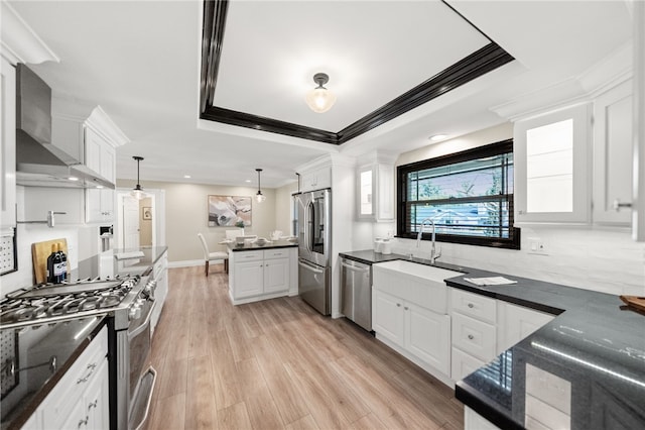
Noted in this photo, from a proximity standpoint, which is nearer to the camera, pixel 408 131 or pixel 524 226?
pixel 524 226

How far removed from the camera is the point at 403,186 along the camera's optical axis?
335 cm

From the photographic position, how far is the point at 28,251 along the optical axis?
5.83ft

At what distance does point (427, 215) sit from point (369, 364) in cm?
184

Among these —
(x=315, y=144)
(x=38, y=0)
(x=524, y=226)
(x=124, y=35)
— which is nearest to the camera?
(x=38, y=0)

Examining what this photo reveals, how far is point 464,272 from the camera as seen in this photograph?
230cm

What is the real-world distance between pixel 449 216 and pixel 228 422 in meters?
2.80

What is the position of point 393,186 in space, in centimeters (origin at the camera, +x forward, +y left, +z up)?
(339, -100, 40)

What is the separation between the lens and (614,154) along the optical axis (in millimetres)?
1336

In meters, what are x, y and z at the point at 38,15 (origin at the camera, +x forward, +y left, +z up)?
(1.06, 1.25, 0.88)

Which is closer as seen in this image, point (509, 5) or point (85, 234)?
point (509, 5)

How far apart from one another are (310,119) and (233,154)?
1.43 metres

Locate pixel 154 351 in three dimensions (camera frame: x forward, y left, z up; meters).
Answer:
(2.53, 1.76, -1.43)

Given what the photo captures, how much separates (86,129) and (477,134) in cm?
360

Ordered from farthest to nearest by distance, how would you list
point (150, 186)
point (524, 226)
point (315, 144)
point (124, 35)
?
point (150, 186) → point (315, 144) → point (524, 226) → point (124, 35)

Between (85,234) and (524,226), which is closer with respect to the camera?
(524,226)

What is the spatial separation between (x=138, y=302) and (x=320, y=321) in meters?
2.27

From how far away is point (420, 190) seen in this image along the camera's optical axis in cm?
316

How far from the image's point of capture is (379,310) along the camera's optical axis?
2.70m

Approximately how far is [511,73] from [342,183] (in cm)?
221

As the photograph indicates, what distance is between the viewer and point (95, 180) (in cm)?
168

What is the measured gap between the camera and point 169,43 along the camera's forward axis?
128 cm

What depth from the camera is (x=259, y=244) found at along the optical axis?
4.30m
